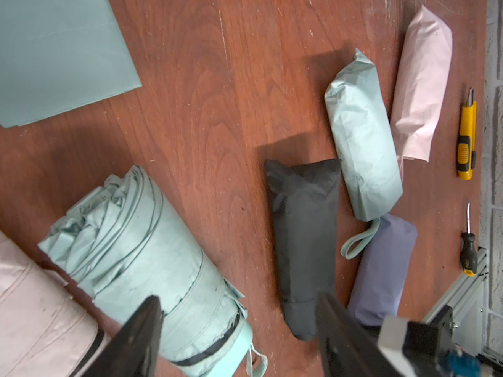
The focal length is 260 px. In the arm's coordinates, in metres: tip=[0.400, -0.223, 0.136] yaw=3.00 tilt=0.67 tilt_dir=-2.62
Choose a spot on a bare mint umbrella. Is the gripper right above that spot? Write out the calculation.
Bare mint umbrella: at (150, 258)
Spot straight below the gripper: (177, 236)
Error right in the picture ~ -0.017 m
Error up in the picture ~ -0.007 m
Picture right, in the arm's axes = (cos(yaw), sin(yaw)) = (cos(3.00), sin(3.00)) = (-0.990, 0.141)
Picture up, in the arm's axes = (-sin(yaw), cos(yaw)) = (-0.141, -0.990)
Move = error right * picture right + error up * picture up = -0.017 * (-0.990, 0.141) + (-0.007) * (-0.141, -0.990) = (0.018, 0.005) m
Target = tip + move = (0.400, -0.223) + (0.018, 0.005) = (0.418, -0.218) m
Length of the move = sqrt(0.018**2 + 0.005**2) = 0.019 m
Lined up (within 0.02 m)? 0.019 < 0.02, so yes
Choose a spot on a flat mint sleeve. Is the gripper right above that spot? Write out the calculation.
Flat mint sleeve: at (7, 16)
Spot straight below the gripper: (177, 236)
Error right in the picture ~ -0.077 m
Error up in the picture ~ 0.117 m
Picture right, in the arm's axes = (cos(yaw), sin(yaw)) = (cos(3.00), sin(3.00)) = (-0.990, 0.141)
Picture up, in the arm's axes = (-sin(yaw), cos(yaw)) = (-0.141, -0.990)
Move = error right * picture right + error up * picture up = -0.077 * (-0.990, 0.141) + 0.117 * (-0.141, -0.990) = (0.060, -0.127) m
Target = tip + move = (0.400, -0.223) + (0.060, -0.127) = (0.460, -0.350) m
Length of the move = sqrt(0.060**2 + (-0.127)**2) = 0.140 m
Lined up (within 0.02 m)? 0.140 >= 0.02, so no
